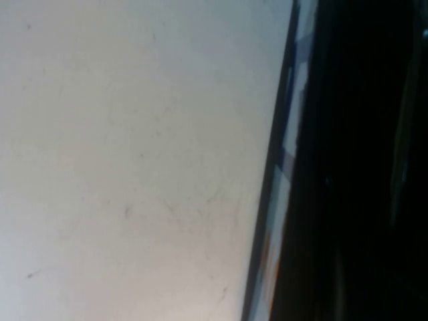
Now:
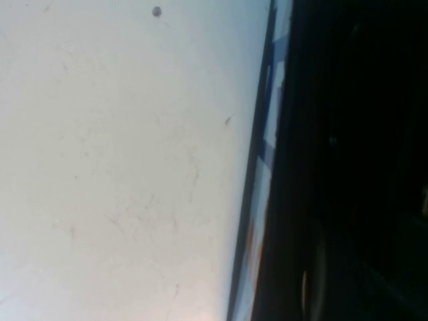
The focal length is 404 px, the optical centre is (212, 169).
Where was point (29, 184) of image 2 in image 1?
[92, 155]
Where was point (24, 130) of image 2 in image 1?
[98, 97]
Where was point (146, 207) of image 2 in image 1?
[208, 201]
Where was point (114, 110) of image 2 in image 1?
[196, 93]
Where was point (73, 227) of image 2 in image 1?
[128, 208]
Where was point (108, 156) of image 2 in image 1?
[180, 141]
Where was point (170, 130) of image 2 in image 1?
[250, 124]
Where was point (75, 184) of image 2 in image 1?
[140, 164]
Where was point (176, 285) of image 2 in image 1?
[224, 289]
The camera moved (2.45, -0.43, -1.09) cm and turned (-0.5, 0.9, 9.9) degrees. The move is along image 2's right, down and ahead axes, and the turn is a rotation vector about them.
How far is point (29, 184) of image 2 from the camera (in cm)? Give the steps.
In image 1: (92, 155)
Lens distortion: small
Without the rotation = (92, 155) rotated by (0.5, -0.9, -9.9) degrees = (84, 173)
Shift in x = 84 − 29 = 55 px
Pixels from centre = 84 − 212 = -128 px
Depth = (focal length × move right − pixels from centre × move ahead) ÷ shift = (404 × 2.45 − (-128) × (-1.09)) ÷ 55 = (989.8 − 139.52) ÷ 55 = 850.28 ÷ 55 = 15.5 cm
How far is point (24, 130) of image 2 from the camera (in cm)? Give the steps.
In image 1: (98, 97)
Lens distortion: small
Without the rotation = (98, 97) rotated by (0.5, -0.9, -9.9) degrees = (80, 114)
Shift in x = 80 − 24 = 56 px
Pixels from centre = 80 − 212 = -132 px
Depth = (focal length × move right − pixels from centre × move ahead) ÷ shift = (404 × 2.45 − (-132) × (-1.09)) ÷ 56 = (989.8 − 143.88) ÷ 56 = 845.92 ÷ 56 = 15.1 cm
